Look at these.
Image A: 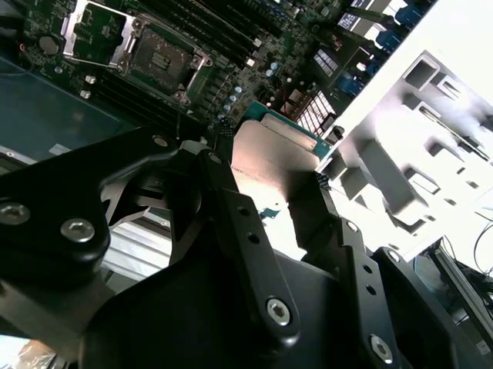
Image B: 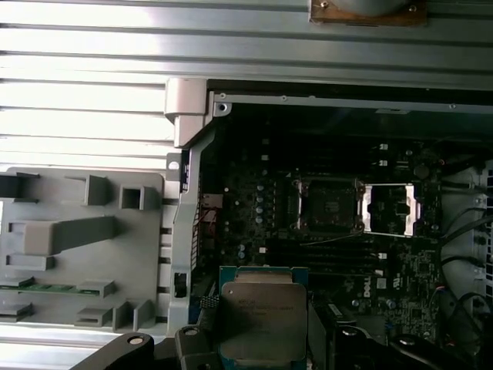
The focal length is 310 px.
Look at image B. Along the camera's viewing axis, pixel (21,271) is 0.407 meters out.
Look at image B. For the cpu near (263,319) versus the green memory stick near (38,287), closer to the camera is the cpu.
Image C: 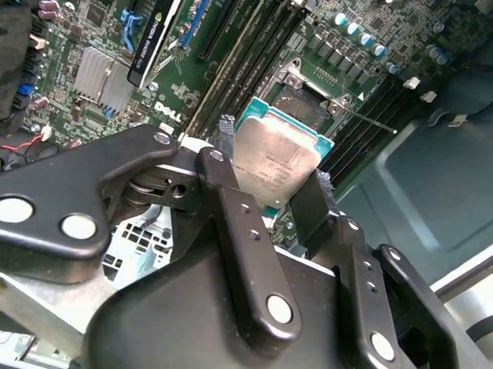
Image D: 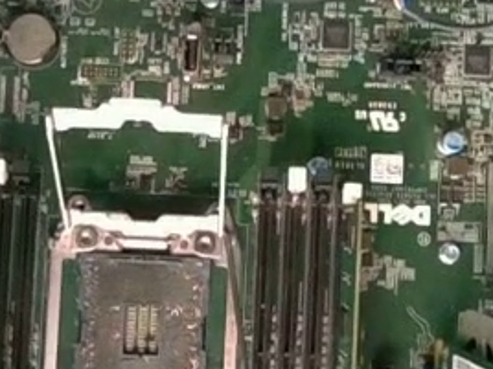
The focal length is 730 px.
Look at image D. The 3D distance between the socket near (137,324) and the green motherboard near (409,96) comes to 0.142 meters.
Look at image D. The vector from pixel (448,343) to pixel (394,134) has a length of 0.084 meters.
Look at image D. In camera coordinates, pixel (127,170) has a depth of 0.292 meters.
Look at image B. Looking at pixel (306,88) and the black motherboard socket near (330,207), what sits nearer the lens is pixel (306,88).
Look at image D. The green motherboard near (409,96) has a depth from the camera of 0.298 meters.
